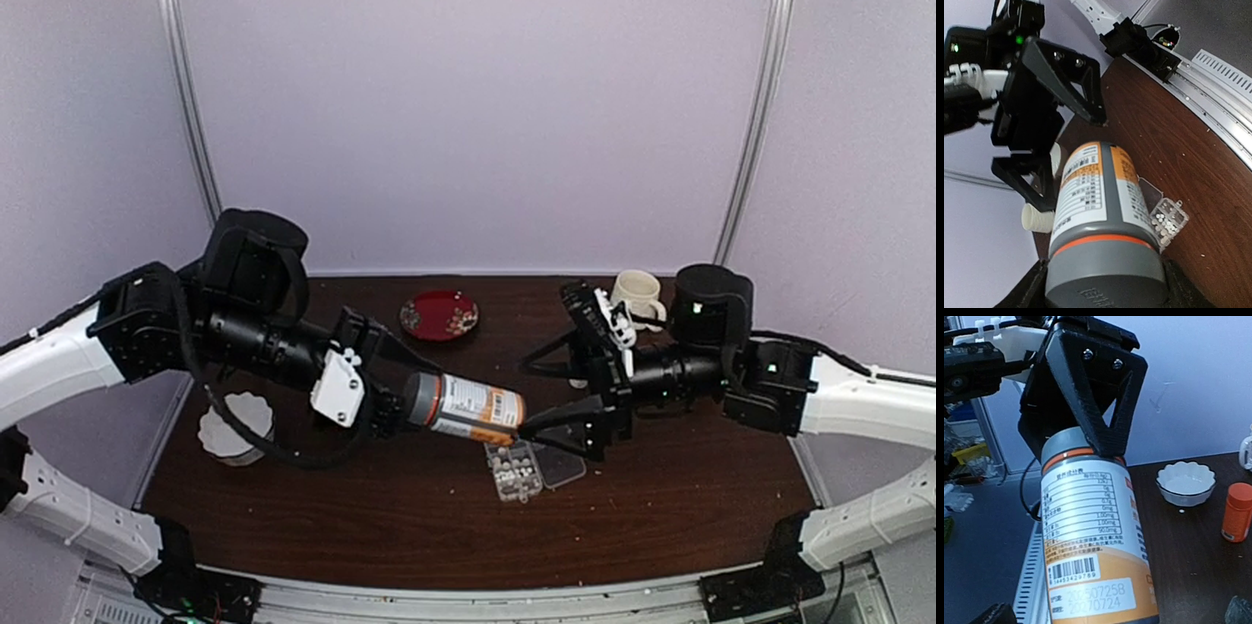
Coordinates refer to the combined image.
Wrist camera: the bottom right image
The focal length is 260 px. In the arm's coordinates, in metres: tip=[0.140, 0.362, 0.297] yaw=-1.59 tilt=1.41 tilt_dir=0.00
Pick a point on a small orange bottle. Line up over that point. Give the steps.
Small orange bottle: pixel (1239, 511)
Spot straight below the gripper: (1121, 620)
Offset right in the image ≈ 0.185 m
Offset up in the image ≈ 0.267 m
Image right, in the arm's axes = (cos(yaw), sin(yaw)) = (cos(-1.59), sin(-1.59)) = (-0.019, -1.000)
Image up, in the arm's axes = (-sin(yaw), cos(yaw)) = (1.000, -0.019)
Move = offset right × image right + offset up × image up = 0.185 × (-0.019, -1.000) + 0.267 × (1.000, -0.019) = (0.263, -0.190) m
Target = tip + move = (0.140, 0.362) + (0.263, -0.190) = (0.403, 0.172) m
Distance to move = √(0.263² + (-0.190)²) = 0.324 m
Lined up before the move (within 0.02 m)? 0.324 ≥ 0.02, so no
